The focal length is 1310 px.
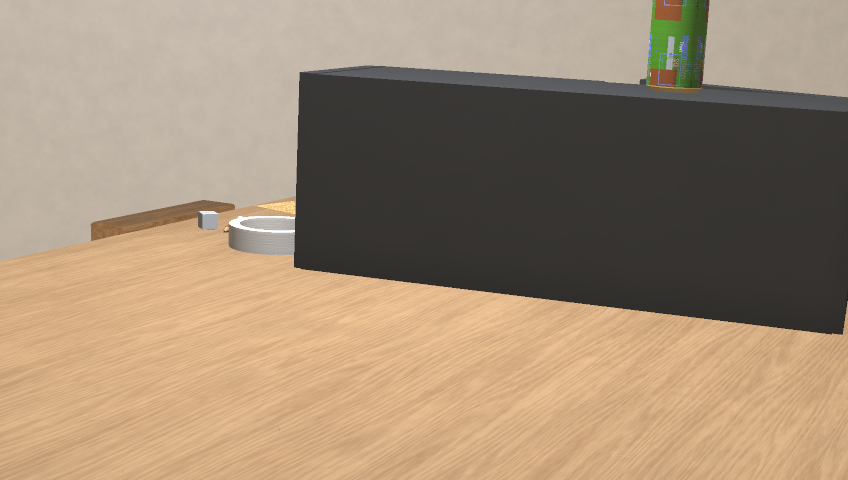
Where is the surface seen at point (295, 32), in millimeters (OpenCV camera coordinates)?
(-413, -667, 4222)

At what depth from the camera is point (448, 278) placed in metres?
1.25

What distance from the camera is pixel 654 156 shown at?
116.5 cm

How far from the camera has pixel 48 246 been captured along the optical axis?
421.6cm

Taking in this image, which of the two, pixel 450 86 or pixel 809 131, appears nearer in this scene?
pixel 809 131

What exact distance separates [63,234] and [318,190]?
3.12 m

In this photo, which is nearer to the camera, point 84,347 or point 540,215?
point 84,347

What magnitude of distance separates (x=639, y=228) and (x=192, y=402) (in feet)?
1.57

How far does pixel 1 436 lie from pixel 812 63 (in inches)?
163.27

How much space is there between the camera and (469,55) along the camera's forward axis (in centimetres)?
433.4

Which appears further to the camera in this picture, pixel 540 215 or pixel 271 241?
pixel 271 241

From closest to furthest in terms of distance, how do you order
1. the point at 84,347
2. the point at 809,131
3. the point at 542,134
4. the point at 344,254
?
the point at 84,347
the point at 809,131
the point at 542,134
the point at 344,254

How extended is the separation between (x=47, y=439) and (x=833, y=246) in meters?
0.68

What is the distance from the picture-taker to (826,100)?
123.3 cm

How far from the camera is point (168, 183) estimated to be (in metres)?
4.24

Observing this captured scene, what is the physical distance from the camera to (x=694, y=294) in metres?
1.17

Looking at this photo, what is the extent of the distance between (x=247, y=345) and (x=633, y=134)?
397 mm

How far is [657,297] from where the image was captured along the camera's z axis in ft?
3.89

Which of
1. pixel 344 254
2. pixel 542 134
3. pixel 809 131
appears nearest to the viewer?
pixel 809 131

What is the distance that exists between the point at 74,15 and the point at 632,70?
6.008 feet

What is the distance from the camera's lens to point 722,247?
1.16 m

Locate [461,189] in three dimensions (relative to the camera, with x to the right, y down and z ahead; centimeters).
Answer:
(3.5, -4.7, 123.0)

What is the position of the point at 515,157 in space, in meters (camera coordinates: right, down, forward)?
(0.084, -0.076, 1.207)
